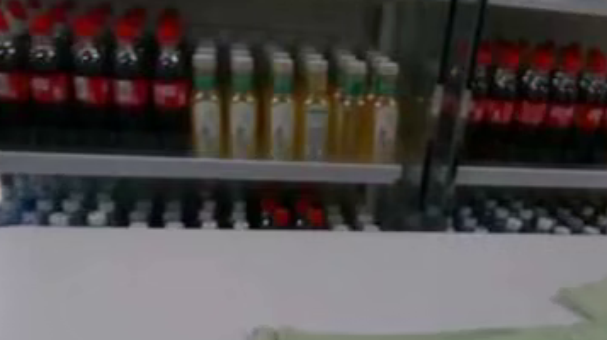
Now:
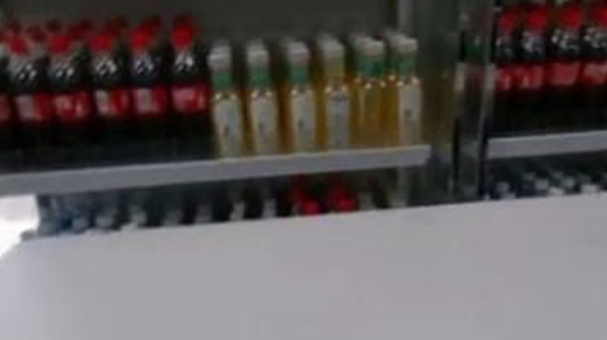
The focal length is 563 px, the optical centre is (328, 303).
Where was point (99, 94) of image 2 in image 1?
[78, 79]
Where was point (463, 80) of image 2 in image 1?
[438, 108]
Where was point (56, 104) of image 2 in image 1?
[33, 85]
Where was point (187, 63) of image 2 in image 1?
[172, 60]
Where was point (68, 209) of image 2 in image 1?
[33, 190]
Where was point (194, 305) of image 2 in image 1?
[171, 307]
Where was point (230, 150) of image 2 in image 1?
[207, 150]
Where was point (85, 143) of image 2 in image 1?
[59, 127]
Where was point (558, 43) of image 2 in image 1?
[528, 83]
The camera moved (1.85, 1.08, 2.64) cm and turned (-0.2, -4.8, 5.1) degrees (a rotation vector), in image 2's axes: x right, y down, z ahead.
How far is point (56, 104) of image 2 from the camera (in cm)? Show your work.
In image 1: (33, 85)
Lens distortion: small
Corrected for the turn = (33, 85) rotated by (0.2, 4.8, -5.1) degrees = (73, 116)
Parallax in x = 73 - 56 = 17 px
Pixels from centre = 73 - 328 = -255 px
Depth = (focal length * move right - pixels from centre * move ahead) / parallax = (563 * 1.85 - (-255) * 2.64) / 17 = (1041.55 - (-673.2)) / 17 = 1714.75 / 17 = 100.9 cm
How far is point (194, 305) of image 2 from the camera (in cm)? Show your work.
In image 1: (171, 307)
Lens distortion: small
Corrected for the turn = (171, 307) rotated by (0.2, 4.8, -5.1) degrees = (222, 317)
Parallax in x = 222 - 194 = 28 px
Pixels from centre = 222 - 328 = -106 px
Depth = (focal length * move right - pixels from centre * move ahead) / parallax = (563 * 1.85 - (-106) * 2.64) / 28 = (1041.55 - (-279.84)) / 28 = 1321.39 / 28 = 47.2 cm
